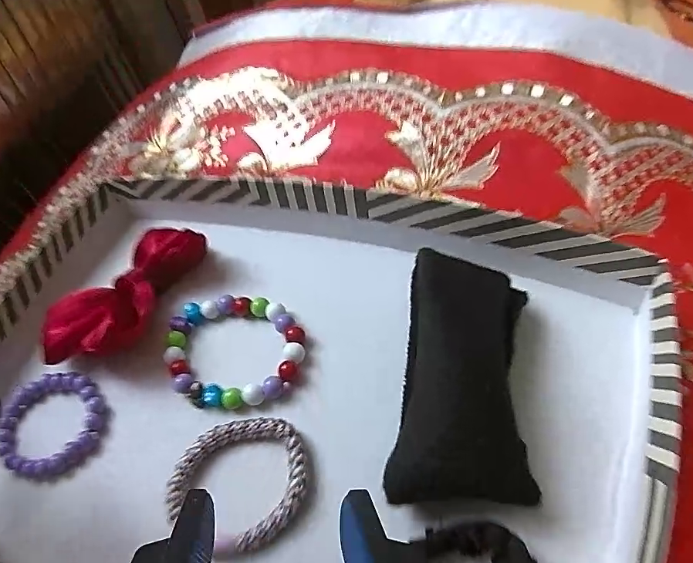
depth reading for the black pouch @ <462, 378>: 6 inches
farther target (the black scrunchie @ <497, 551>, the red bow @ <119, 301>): The red bow
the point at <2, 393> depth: 9 inches
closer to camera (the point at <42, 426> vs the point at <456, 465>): The point at <456, 465>
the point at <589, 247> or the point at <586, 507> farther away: The point at <589, 247>
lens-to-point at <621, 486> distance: 6 inches
